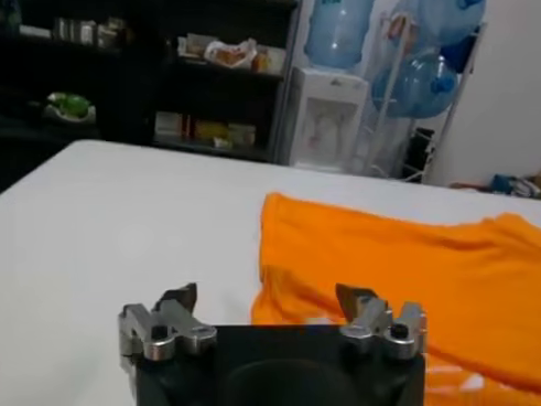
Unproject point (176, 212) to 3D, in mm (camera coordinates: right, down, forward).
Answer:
(-111, 11, 421)

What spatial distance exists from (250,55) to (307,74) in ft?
0.837

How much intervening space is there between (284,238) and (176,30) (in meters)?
1.677

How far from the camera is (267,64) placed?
5.408 ft

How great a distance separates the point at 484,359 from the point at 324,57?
5.128ft

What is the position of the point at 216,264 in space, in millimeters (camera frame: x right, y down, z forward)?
(-52, 58, 343)

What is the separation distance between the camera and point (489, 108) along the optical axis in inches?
84.30

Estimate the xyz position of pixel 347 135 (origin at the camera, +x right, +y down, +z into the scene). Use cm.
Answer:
(35.7, -31.5, 171.6)

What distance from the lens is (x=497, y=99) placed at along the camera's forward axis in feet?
6.972

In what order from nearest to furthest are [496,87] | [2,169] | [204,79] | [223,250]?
[223,250], [2,169], [204,79], [496,87]

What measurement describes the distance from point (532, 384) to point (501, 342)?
4.1 centimetres

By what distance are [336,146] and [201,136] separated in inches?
26.99

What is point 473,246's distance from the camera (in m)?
0.459

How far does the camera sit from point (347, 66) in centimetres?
167.7

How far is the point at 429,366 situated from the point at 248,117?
1.748 metres

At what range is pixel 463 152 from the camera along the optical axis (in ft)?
7.328

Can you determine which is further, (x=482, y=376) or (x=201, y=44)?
(x=201, y=44)

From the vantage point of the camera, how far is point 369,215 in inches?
19.13

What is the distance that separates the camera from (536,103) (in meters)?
2.159

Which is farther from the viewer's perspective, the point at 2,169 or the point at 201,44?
the point at 201,44

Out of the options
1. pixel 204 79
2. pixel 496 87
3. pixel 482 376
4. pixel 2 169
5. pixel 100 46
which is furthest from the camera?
pixel 496 87

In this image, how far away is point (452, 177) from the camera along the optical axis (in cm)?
229.6

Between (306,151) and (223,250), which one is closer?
(223,250)
